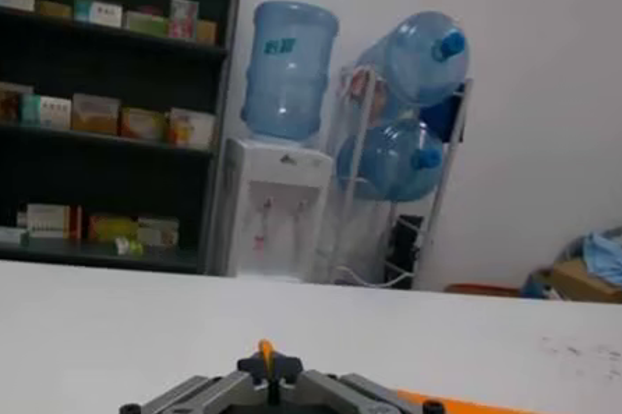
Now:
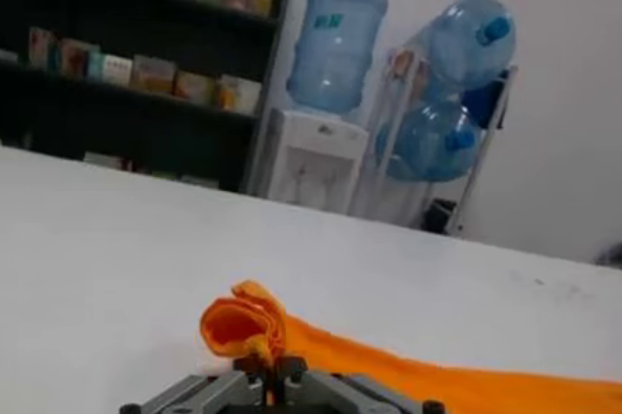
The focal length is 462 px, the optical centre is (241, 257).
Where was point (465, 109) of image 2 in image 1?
[423, 124]
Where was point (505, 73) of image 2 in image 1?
[462, 87]
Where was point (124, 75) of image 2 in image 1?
[64, 118]
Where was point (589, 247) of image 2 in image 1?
[550, 248]
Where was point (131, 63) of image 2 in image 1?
[70, 103]
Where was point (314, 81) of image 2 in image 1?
[270, 109]
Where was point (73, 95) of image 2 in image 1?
[7, 142]
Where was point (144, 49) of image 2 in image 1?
[84, 87]
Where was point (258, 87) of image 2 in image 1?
[212, 119]
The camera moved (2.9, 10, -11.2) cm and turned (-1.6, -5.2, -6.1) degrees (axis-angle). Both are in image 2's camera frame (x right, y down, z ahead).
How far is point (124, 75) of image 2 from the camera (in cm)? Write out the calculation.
Match in image 1: (64, 118)
Lens distortion: small
Without the rotation = (64, 118) rotated by (1.6, 5.2, 6.1) degrees = (125, 92)
Disparity in y = 92 − 75 = 17 px
Pixels from centre = 92 − 257 = -165 px
Depth = (focal length × move down − pixels from centre × move ahead) / disparity = (462 × 10 − (-165) × (-11.2)) / 17 = (4620 − 1848) / 17 = 2772 / 17 = 163.1 cm
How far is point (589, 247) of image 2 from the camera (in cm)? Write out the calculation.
Match in image 1: (550, 248)
Lens distortion: small
Without the rotation = (550, 248) rotated by (1.6, 5.2, 6.1) degrees = (615, 272)
Disparity in x = 615 − 589 = 26 px
Pixels from centre = 615 − 241 = 374 px
Depth = (focal length × move right − pixels from centre × move ahead) / disparity = (462 × 2.9 − 374 × (-11.2)) / 26 = (1339.8 − (-4188.8)) / 26 = 5528.6 / 26 = 212.6 cm
